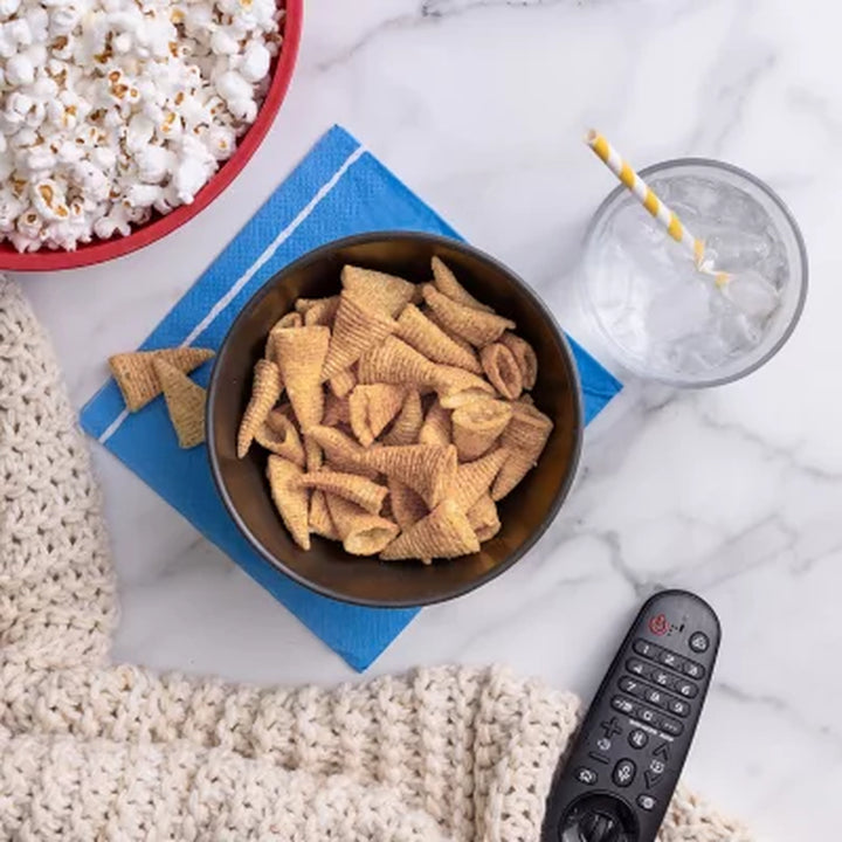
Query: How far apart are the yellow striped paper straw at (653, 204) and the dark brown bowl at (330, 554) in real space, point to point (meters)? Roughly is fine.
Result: 0.19
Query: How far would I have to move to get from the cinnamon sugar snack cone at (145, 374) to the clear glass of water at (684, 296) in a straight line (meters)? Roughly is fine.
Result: 0.23
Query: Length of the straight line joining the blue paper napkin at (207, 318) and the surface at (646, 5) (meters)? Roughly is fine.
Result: 0.23
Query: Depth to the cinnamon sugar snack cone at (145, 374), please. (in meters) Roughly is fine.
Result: 0.92
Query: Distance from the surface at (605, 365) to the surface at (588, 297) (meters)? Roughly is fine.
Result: 0.03
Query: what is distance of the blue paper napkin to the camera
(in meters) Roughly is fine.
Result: 0.92
